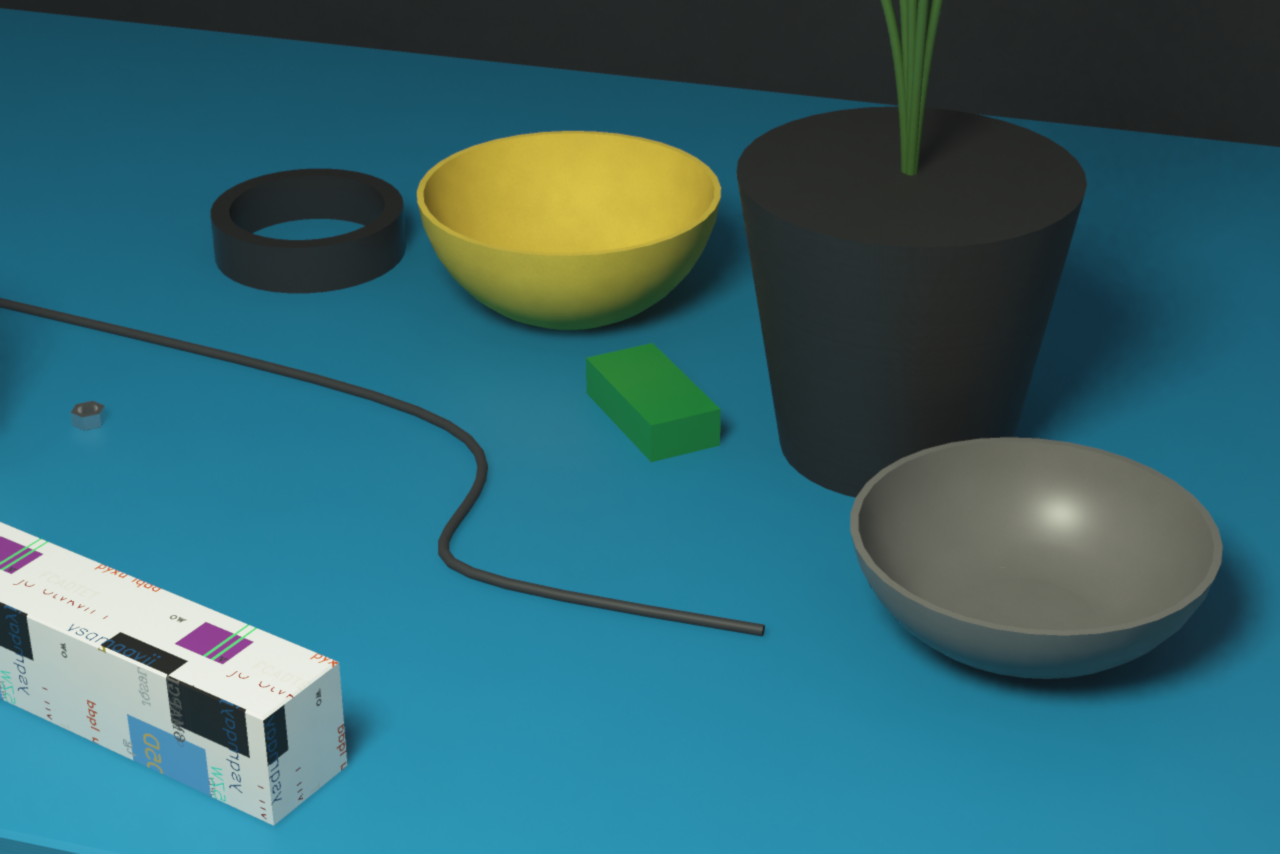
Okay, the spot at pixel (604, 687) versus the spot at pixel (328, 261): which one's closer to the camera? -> the spot at pixel (604, 687)
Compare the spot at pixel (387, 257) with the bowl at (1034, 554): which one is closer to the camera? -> the bowl at (1034, 554)
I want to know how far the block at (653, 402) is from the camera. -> 987 mm
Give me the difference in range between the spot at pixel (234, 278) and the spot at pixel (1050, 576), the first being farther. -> 232 mm
